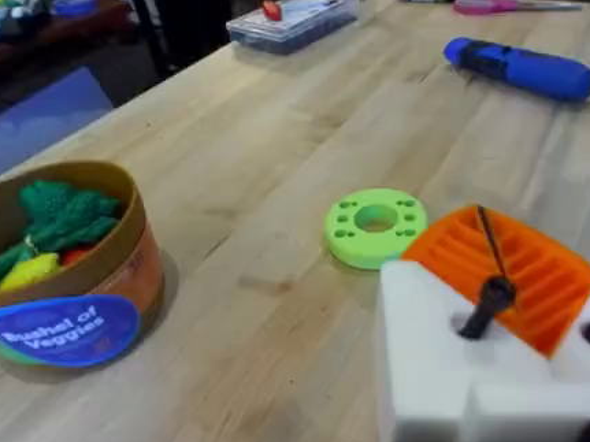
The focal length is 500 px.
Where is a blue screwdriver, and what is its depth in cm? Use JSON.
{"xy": [522, 69], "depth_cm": 60.2}
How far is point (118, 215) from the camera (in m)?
0.36
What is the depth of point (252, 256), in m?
0.43
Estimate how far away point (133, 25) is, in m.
3.59
